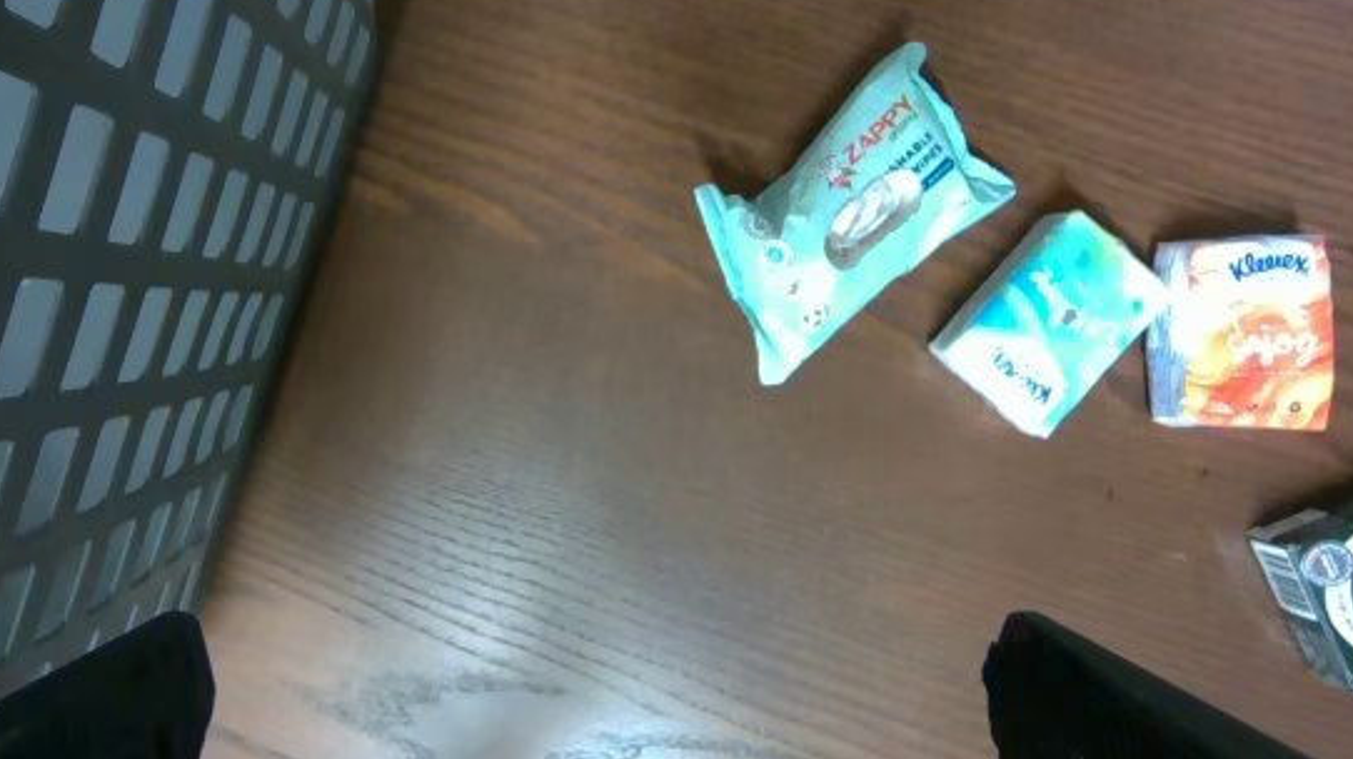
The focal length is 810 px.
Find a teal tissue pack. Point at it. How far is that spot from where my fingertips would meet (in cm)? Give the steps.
Where the fingertips would meet: pixel (581, 660), depth ≈ 9.5 cm
Teal tissue pack: pixel (887, 188), depth ≈ 29.7 cm
Ahead = object depth - fingertip depth = 29.7 - 9.5 = 20.2 cm
Right of the fingertips ≈ 11.0 cm
Down from the fingertips ≈ -10.2 cm
Distance = √(ahead² + right² + down²) = √(20.2² + 11.0² + (-10.2)²) = 25.2 cm
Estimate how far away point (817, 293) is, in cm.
30.5
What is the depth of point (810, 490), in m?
0.341
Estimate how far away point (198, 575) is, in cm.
33.8
